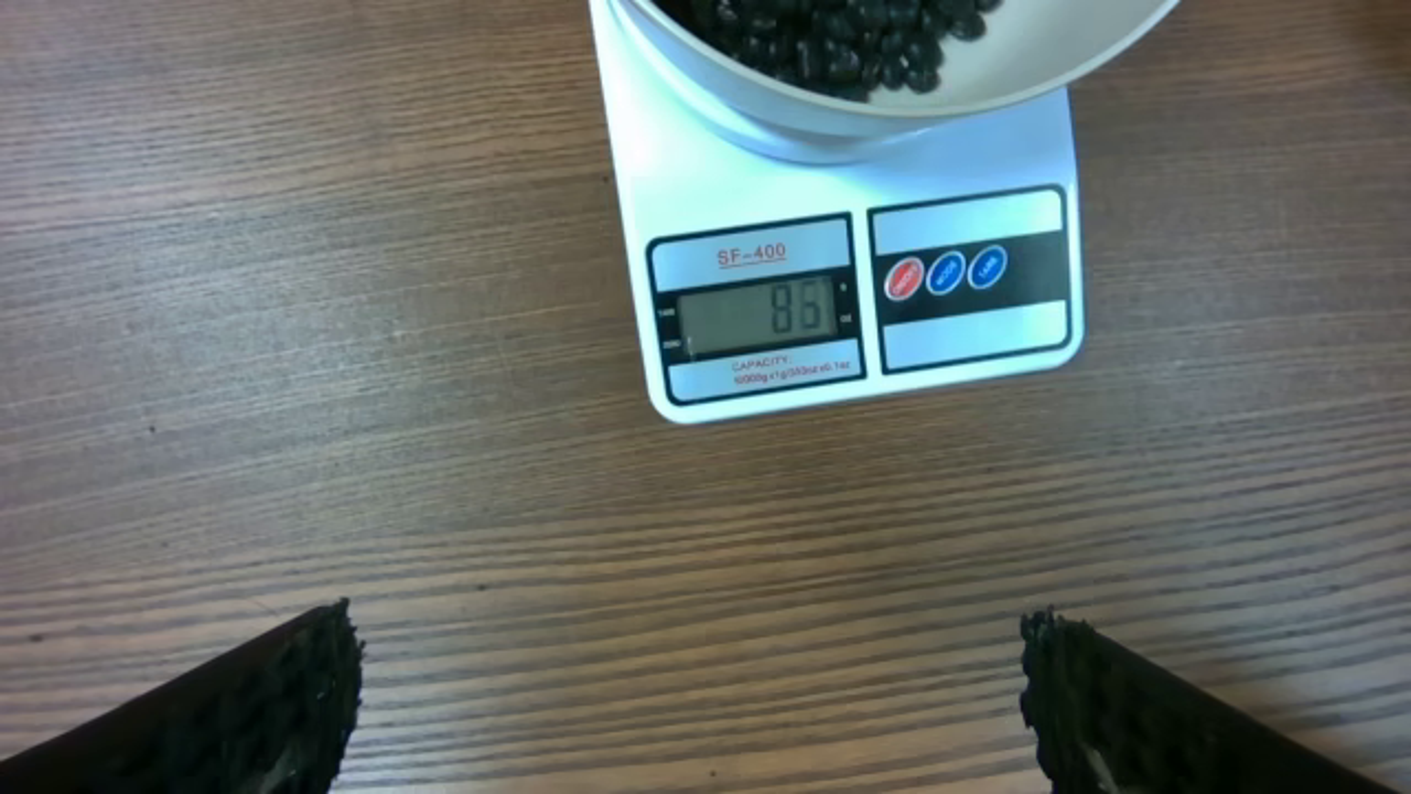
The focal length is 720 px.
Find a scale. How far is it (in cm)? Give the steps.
Location: (865, 276)
Edge pixels: (623, 215), (1074, 150)
Apparent span = sqrt((1074 - 623)**2 + (215 - 150)**2) = 456 px
Physical span ~ 15.2 cm
Distance = focal length * physical span / apparent span = 720 * 15.2 / 456 = 24.0 cm
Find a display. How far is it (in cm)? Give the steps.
Location: (777, 312)
Edge pixels: (682, 327), (832, 304)
Apparent span = sqrt((832 - 682)**2 + (327 - 304)**2) = 152 px
Physical span ~ 5.1 cm
Distance = focal length * physical span / apparent span = 720 * 5.1 / 152 = 24.2 cm
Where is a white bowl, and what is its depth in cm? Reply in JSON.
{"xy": [1050, 40], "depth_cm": 18.8}
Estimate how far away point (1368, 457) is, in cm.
27.3
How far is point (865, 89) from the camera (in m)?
0.21
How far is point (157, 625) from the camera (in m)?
0.25
